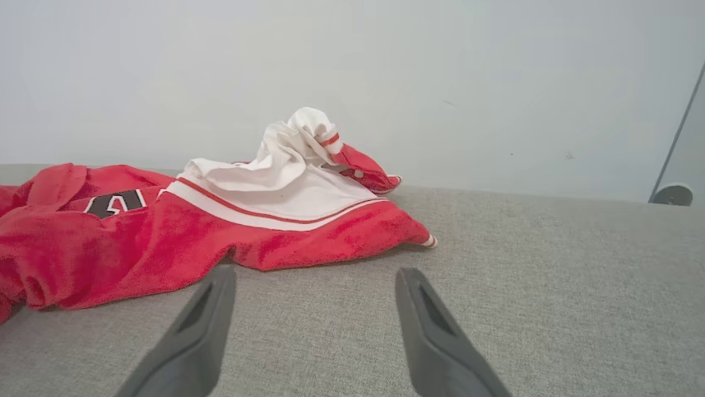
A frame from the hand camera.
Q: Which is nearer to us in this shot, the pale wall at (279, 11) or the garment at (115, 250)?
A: The garment.
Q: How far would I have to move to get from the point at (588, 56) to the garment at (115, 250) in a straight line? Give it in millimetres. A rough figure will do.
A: 515 millimetres.
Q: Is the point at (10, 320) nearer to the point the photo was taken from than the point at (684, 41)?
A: Yes.
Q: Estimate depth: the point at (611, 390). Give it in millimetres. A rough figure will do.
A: 184 millimetres.
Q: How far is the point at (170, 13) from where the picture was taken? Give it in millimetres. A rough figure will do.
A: 546 millimetres.
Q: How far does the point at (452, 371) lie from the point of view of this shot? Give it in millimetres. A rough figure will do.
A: 76 millimetres.
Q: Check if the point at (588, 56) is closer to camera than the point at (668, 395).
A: No.
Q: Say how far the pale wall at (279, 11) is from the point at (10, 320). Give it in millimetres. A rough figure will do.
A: 448 millimetres.
